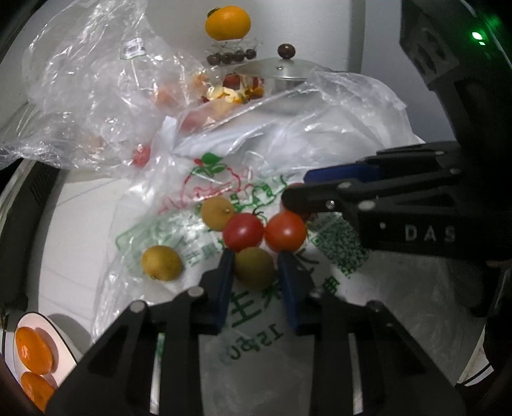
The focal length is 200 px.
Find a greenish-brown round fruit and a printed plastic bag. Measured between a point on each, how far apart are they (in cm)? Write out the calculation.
Greenish-brown round fruit: at (254, 268), depth ≈ 10.9 cm
Printed plastic bag: at (256, 326), depth ≈ 10.4 cm
Difference in the image plane ≈ 3.8 cm
Depth difference = 10.9 - 10.4 = 0.5 cm
Total distance = sqrt(difference in the image plane^2 + depth difference^2) = sqrt(3.8^2 + 0.5^2) = 3.8 cm
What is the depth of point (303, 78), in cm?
22.1
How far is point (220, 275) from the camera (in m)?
0.09
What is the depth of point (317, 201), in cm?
11.0
